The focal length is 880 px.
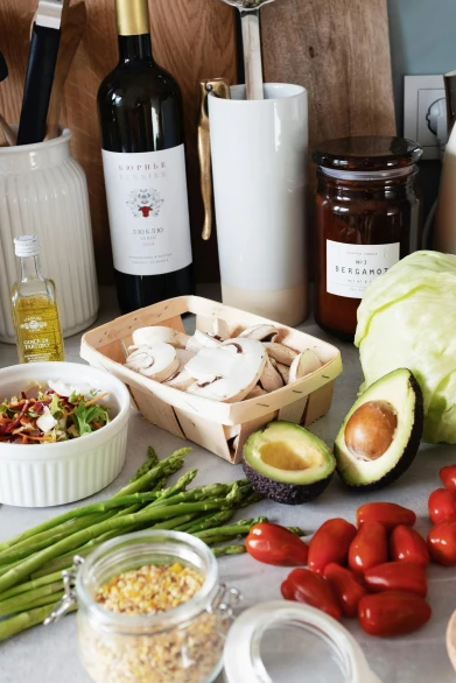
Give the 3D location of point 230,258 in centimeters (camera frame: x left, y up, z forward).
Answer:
(0, 12, 123)

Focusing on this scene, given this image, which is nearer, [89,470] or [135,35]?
[89,470]

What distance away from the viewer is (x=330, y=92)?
4.25 feet

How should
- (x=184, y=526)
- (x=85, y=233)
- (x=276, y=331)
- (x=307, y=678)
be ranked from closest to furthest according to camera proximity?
(x=307, y=678) → (x=184, y=526) → (x=276, y=331) → (x=85, y=233)

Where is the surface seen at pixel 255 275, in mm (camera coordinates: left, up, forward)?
(-39, 92, 1225)

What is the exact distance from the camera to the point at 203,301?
116 cm

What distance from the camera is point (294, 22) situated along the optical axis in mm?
1261

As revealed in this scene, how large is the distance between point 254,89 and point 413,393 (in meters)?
0.51

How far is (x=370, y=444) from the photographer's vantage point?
2.92 feet

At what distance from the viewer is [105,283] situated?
146 centimetres

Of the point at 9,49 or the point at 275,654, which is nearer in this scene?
the point at 275,654

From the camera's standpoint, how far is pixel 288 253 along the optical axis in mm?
1219

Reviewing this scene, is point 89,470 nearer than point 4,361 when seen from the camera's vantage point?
Yes

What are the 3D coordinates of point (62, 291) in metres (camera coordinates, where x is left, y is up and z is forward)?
(0.24, 0.07, 1.26)

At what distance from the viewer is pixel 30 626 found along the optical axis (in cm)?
75

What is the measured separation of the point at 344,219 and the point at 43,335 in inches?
16.2

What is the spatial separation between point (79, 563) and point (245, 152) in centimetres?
61

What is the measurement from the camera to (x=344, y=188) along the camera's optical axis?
1107 mm

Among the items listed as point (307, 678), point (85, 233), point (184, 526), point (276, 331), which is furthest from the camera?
point (85, 233)

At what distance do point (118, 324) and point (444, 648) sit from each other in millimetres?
577

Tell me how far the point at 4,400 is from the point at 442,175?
0.66m

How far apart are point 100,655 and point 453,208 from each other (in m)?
0.79

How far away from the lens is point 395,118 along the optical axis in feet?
4.35
